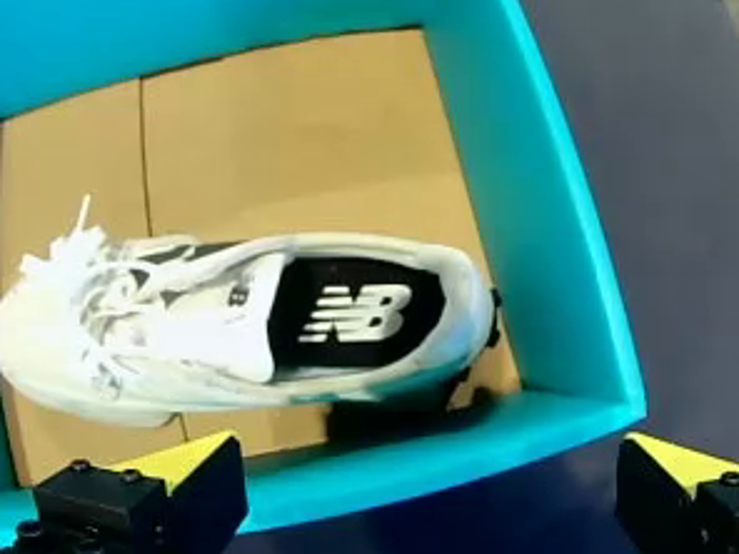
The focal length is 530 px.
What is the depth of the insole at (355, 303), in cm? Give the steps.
True span ≈ 4.7 cm
Edge pixels: (355, 258), (355, 368)
Span in the image = 368 - 258 = 110 px
Depth = focal length · true span / span in the image = 530 · 4.7 / 110 = 22.6 cm
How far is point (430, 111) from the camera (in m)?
0.350
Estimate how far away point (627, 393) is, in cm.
18.7
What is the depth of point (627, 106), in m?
0.381
